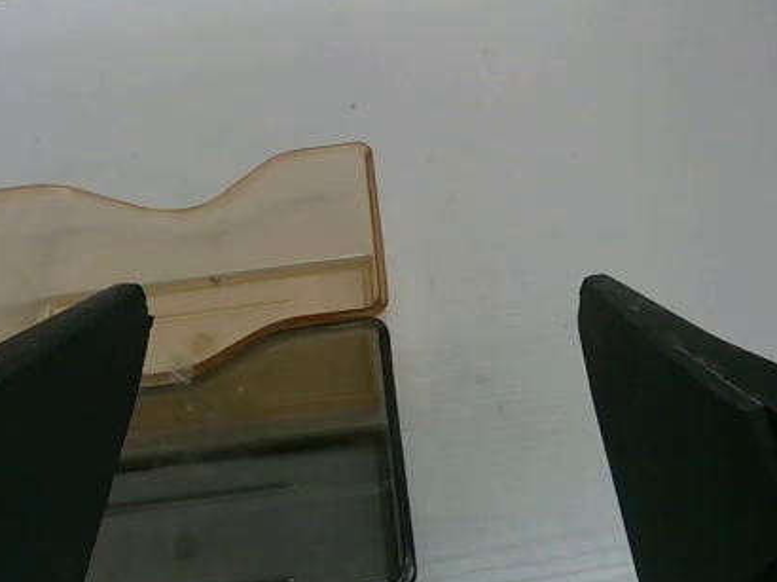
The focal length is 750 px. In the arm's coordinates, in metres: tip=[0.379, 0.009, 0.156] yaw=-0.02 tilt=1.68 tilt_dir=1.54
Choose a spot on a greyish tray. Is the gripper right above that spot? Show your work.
Greyish tray: pixel (252, 478)
Where the gripper would land: (418, 557)
Gap right in the picture ~ -0.059 m
Gap up in the picture ~ 0.029 m
Picture right, in the arm's axes = (cos(yaw), sin(yaw)) = (cos(-0.02), sin(-0.02)) = (1.000, -0.020)
Picture up, in the arm's axes = (-sin(yaw), cos(yaw)) = (0.020, 1.000)
Move = gap right * picture right + gap up * picture up = -0.059 * (1.000, -0.020) + 0.029 * (0.020, 1.000) = (-0.058, 0.030) m
Target = tip + move = (0.379, 0.009) + (-0.058, 0.030) = (0.321, 0.039) m
Length of the move = sqrt((-0.058)**2 + 0.030**2) = 0.065 m
Lined up (within 0.02 m)? 0.065 >= 0.02, so no
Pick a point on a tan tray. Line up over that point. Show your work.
Tan tray: pixel (158, 247)
Where the gripper would land: (418, 557)
Gap right in the picture ~ -0.116 m
Gap up in the picture ~ 0.140 m
Picture right, in the arm's axes = (cos(yaw), sin(yaw)) = (cos(-0.02), sin(-0.02)) = (1.000, -0.020)
Picture up, in the arm's axes = (-sin(yaw), cos(yaw)) = (0.020, 1.000)
Move = gap right * picture right + gap up * picture up = -0.116 * (1.000, -0.020) + 0.140 * (0.020, 1.000) = (-0.113, 0.142) m
Target = tip + move = (0.379, 0.009) + (-0.113, 0.142) = (0.266, 0.151) m
Length of the move = sqrt((-0.113)**2 + 0.142**2) = 0.181 m
Already lined up (within 0.02 m)? 0.181 >= 0.02, so no
